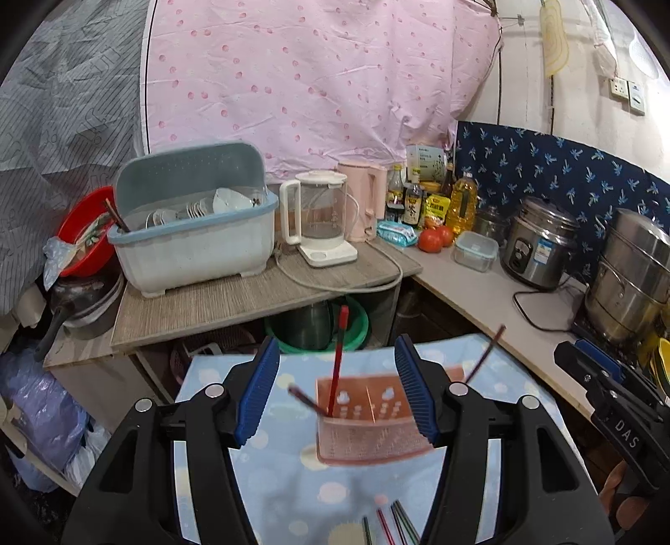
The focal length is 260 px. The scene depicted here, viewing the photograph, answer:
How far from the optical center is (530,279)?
646mm

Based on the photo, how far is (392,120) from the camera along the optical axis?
0.88 m

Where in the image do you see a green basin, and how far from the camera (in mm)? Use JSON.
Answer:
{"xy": [359, 327], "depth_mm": 815}

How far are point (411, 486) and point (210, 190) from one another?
31.48 inches

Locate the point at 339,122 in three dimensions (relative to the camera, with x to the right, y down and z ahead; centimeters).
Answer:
(1.4, -50.6, 76.8)

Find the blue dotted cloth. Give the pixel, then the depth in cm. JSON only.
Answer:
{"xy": [268, 481], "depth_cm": 25.9}

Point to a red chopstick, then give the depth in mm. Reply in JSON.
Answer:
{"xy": [337, 360], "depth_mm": 266}

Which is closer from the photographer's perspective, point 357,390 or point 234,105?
point 357,390

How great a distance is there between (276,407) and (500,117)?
4.518ft

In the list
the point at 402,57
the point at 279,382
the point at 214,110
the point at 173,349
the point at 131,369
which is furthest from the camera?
the point at 402,57

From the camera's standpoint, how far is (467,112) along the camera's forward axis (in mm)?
982

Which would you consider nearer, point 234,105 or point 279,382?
point 279,382

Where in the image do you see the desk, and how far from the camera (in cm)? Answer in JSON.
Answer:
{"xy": [235, 293], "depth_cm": 54.1}

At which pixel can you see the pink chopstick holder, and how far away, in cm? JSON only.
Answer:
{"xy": [369, 424], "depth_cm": 22.7}

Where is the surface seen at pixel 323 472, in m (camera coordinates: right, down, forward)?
(-0.018, 0.279, 0.281)

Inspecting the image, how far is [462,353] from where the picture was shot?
494 millimetres

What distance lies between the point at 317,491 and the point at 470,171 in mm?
1303

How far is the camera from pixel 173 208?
610mm

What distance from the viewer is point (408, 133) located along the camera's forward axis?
3.169ft

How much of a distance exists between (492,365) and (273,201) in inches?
23.84

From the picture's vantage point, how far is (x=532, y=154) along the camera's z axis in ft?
2.37

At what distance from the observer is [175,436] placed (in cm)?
6.0
